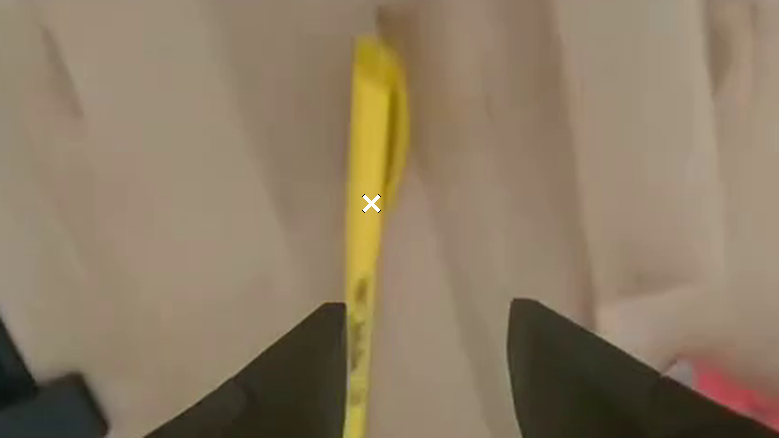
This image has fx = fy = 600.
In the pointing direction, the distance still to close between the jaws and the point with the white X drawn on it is 8 cm.
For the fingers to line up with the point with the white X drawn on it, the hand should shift 1 cm to the left.
